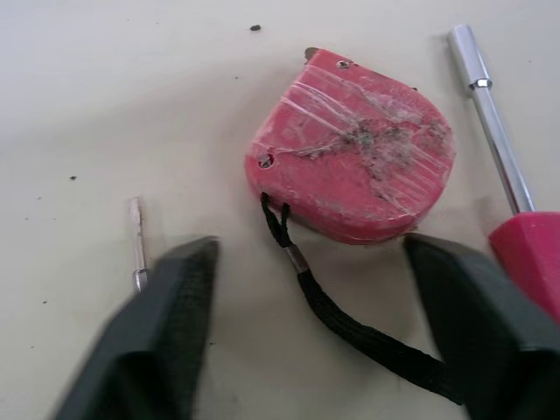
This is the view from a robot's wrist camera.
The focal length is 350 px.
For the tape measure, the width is 5.6 centimetres.
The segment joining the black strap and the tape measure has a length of 4.3 centimetres.
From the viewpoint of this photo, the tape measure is 10.1 centimetres away.
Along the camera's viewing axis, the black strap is 9.5 centimetres out.
